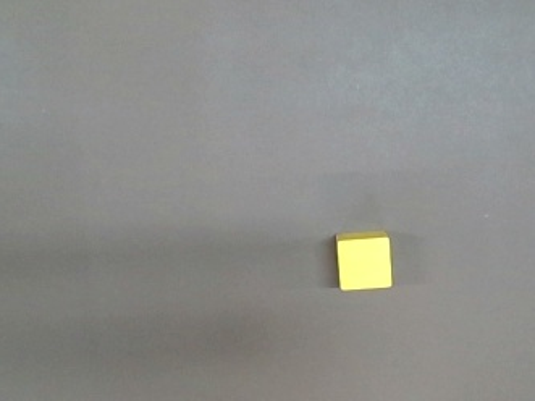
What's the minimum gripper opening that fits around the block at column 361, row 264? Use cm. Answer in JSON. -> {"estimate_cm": 5.2}
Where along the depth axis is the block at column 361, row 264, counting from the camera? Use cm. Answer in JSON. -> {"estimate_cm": 59.8}
